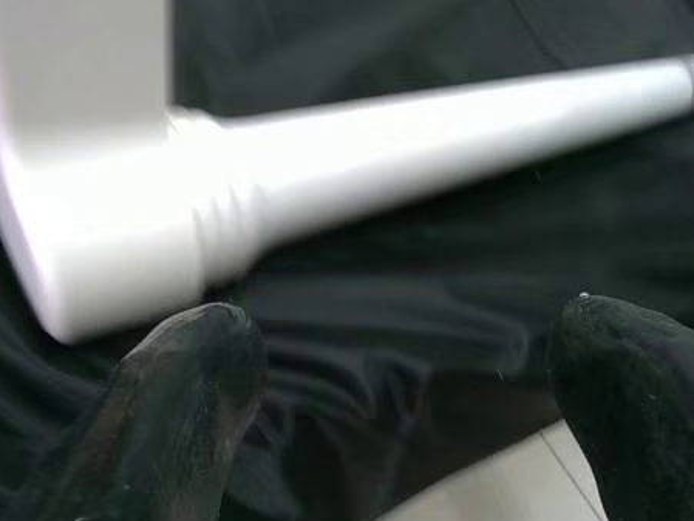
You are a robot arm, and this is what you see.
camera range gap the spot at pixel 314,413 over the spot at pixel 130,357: 9.1 centimetres
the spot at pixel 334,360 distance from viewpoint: 18.3 centimetres
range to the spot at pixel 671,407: 6.7 centimetres
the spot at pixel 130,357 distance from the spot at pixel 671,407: 6.4 centimetres
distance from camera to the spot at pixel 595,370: 8.3 centimetres
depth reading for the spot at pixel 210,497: 7.5 centimetres
